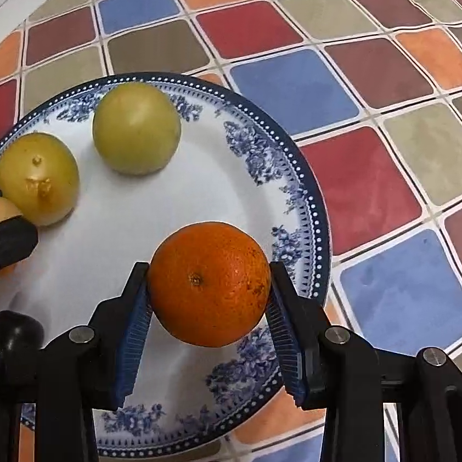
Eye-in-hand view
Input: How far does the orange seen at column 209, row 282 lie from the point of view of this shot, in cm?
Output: The range from the camera to the orange seen at column 209, row 282 is 9.1 cm.
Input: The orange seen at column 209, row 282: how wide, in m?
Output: From the image, the width of the orange seen at column 209, row 282 is estimated at 0.037 m.
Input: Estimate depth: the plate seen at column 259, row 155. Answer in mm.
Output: The plate seen at column 259, row 155 is at a depth of 178 mm.
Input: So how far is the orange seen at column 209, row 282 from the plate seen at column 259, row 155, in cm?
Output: The orange seen at column 209, row 282 and the plate seen at column 259, row 155 sit about 10.0 cm from each other.
